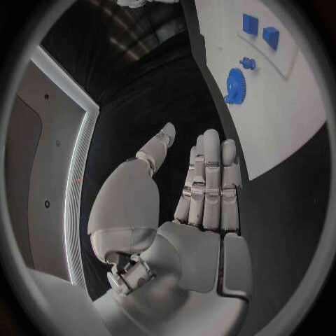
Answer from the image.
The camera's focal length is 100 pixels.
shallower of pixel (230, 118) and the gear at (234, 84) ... The gear at (234, 84)
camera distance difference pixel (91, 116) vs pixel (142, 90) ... 304 millimeters
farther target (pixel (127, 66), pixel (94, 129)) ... Pixel (94, 129)
